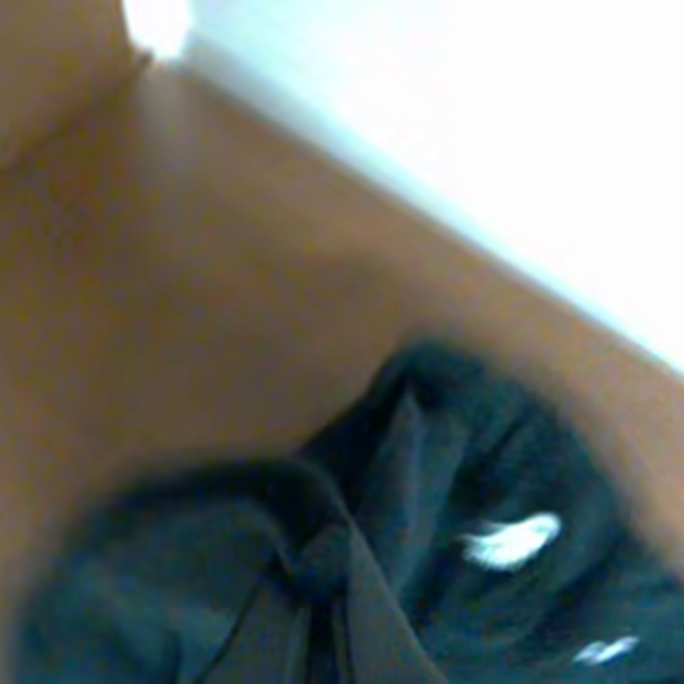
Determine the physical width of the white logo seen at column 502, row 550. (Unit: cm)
about 2.2 centimeters

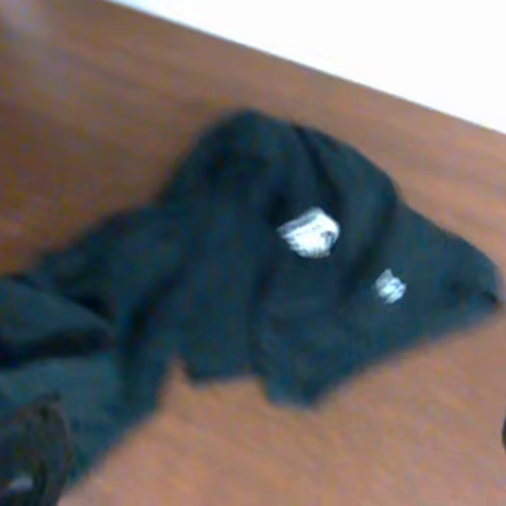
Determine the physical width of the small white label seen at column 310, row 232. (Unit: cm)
about 3.4 centimeters

